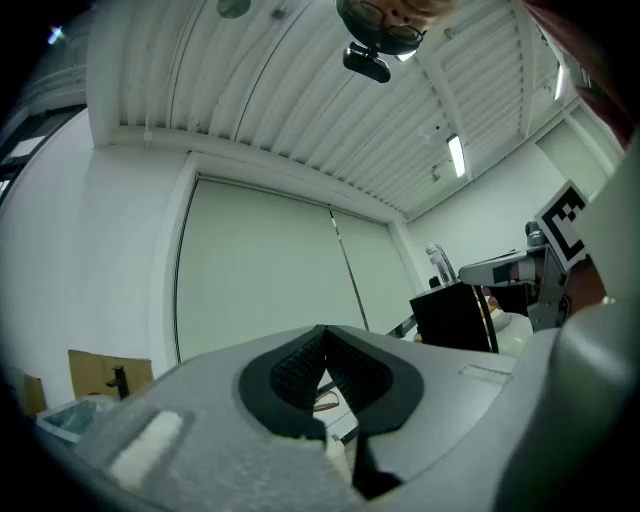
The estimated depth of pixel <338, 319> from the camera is 5 feet.
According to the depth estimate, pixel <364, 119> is 4 feet from the camera.
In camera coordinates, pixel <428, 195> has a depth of 10 feet.
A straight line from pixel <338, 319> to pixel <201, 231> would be 5 feet long.
